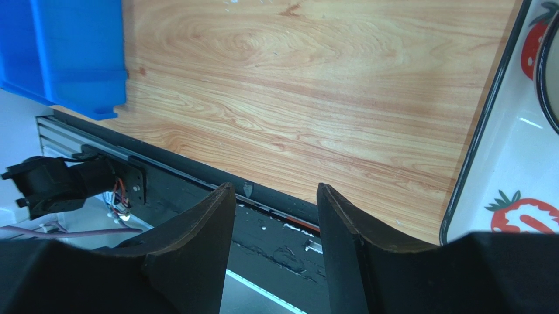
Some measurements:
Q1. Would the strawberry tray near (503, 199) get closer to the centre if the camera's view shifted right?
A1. yes

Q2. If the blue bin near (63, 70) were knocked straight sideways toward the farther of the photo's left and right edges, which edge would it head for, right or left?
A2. right

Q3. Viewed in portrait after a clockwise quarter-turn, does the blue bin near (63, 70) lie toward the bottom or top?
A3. top

